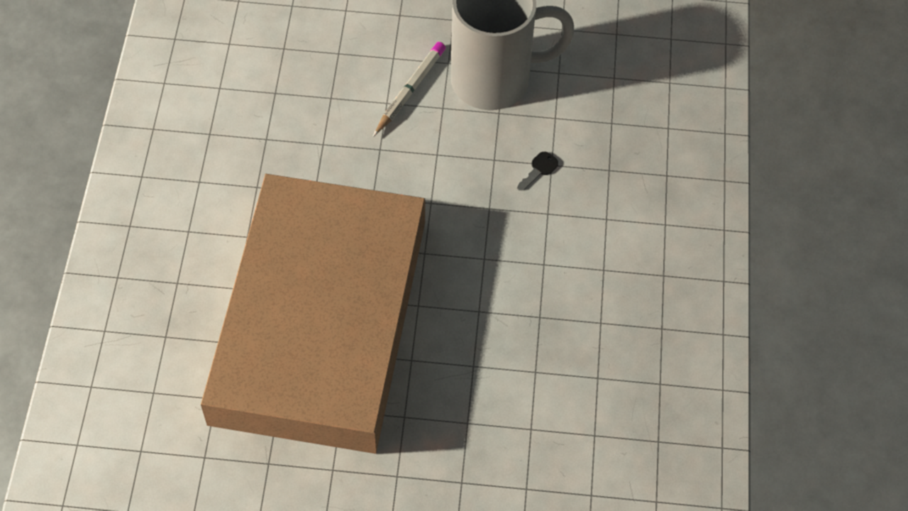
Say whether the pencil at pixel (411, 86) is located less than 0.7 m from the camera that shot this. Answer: no
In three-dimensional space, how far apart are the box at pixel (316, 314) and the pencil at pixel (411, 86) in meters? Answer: 0.26 m
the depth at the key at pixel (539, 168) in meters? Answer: 1.31 m
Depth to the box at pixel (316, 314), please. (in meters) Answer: 1.19 m
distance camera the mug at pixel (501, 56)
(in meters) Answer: 1.27 m
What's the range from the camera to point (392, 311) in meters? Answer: 1.19 m
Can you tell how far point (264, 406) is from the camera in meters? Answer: 1.15 m
